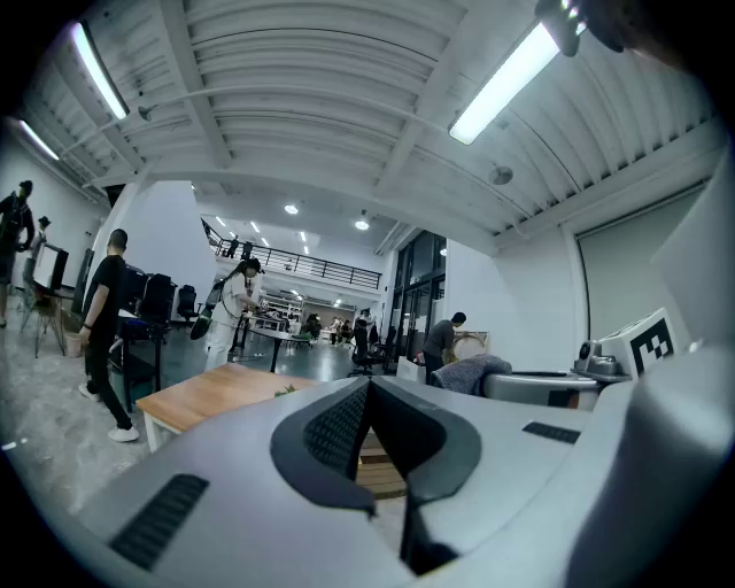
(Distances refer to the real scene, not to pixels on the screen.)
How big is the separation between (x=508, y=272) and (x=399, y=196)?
6.119ft

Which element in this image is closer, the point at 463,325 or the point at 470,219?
the point at 470,219

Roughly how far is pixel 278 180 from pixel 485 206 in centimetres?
247.3

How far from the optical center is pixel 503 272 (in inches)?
85.52

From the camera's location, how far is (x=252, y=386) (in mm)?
989

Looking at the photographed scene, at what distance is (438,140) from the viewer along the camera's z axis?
45.60 inches

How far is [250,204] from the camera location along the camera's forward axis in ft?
19.885

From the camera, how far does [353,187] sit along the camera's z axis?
69.18 inches

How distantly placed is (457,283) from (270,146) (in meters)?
3.565

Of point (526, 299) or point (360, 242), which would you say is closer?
point (526, 299)

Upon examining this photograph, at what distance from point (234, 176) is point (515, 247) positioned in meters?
3.779

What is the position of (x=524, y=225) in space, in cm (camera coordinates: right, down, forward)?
(203.1, -85.7, 171.6)

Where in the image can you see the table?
(208, 396)

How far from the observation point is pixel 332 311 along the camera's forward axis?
7166 mm

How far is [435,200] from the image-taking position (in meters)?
1.902

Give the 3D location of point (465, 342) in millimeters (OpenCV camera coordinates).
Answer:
(1592, 837, 2543)

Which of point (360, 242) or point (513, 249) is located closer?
point (513, 249)

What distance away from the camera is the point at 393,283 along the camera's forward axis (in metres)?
6.357

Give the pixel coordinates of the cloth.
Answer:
(473, 373)
